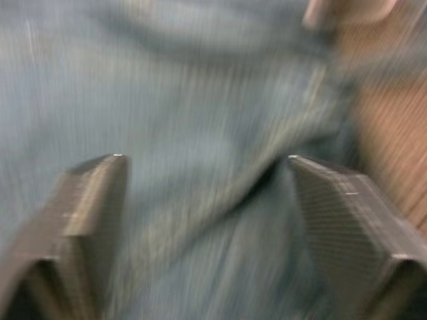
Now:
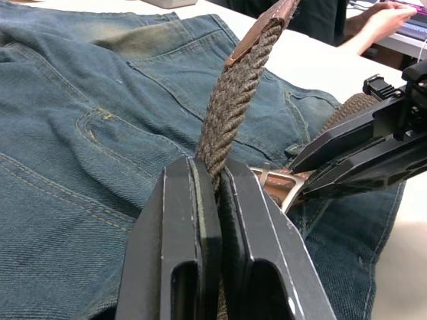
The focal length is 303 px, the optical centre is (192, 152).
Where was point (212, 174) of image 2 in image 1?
moved
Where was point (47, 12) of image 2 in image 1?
out of view
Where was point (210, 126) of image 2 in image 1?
moved
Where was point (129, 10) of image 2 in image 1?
out of view
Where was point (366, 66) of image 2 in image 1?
out of view
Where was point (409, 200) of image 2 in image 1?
out of view
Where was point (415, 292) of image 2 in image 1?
out of view
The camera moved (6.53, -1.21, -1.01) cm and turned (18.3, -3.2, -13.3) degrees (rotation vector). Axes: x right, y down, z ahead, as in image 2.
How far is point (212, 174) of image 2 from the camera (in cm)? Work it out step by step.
Same point in image 1: it moved, so can't triangulate
Estimated depth ~ 8.1 cm
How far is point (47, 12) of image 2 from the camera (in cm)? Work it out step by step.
Same point in image 1: out of view, so can't triangulate
Estimated depth ~ 44.0 cm
